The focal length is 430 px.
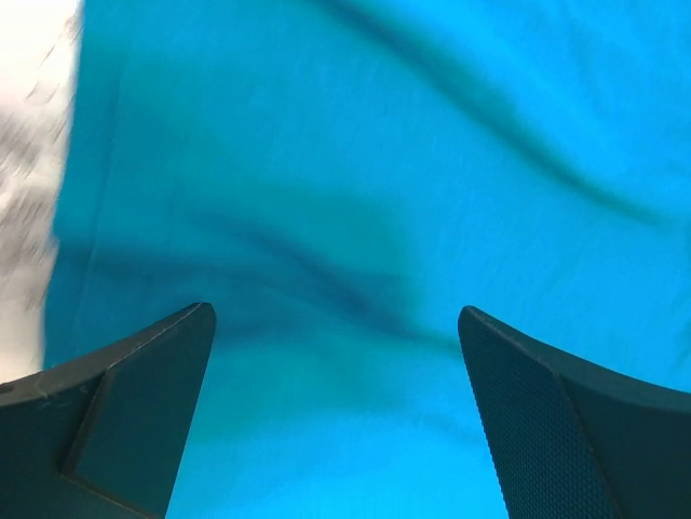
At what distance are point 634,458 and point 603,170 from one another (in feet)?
0.525

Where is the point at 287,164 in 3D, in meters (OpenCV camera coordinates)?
(-0.018, -0.035, 0.151)

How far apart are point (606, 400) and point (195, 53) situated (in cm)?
14.2

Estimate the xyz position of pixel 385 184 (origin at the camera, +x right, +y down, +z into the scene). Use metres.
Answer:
(0.019, -0.030, 0.163)

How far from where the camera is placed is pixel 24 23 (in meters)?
0.122

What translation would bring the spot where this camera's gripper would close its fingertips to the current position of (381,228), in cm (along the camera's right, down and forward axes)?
(1.9, -3.2, 1.9)

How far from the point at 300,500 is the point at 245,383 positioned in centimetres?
6.9

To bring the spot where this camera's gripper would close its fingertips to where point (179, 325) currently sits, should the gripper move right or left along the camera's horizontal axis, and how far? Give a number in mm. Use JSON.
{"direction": "left", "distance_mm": 43}

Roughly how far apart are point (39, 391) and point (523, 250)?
0.588 ft

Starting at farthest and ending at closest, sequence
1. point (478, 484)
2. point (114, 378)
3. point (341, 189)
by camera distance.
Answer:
point (478, 484) > point (341, 189) > point (114, 378)

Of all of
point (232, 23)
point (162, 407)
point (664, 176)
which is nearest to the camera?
point (162, 407)

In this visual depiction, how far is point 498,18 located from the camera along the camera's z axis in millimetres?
152

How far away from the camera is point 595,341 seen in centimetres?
21.5

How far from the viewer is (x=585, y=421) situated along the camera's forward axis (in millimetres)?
72

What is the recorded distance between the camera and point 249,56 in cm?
13.8

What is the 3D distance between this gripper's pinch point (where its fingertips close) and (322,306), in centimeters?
2.3

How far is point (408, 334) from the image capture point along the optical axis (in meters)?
0.186

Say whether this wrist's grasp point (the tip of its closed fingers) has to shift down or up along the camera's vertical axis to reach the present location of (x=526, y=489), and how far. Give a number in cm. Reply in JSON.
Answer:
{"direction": "down", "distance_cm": 3.3}

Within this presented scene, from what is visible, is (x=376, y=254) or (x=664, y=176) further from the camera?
(x=664, y=176)

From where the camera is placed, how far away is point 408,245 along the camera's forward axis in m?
0.173

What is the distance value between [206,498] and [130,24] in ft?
0.609

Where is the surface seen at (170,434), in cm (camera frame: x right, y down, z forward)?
(-4.5, 4.6, 11.3)

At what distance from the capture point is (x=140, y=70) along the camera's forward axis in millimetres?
132

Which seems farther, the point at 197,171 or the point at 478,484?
the point at 478,484

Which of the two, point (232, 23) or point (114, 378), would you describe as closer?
point (114, 378)

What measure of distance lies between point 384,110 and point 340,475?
0.163 metres

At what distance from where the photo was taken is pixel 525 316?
7.83 inches
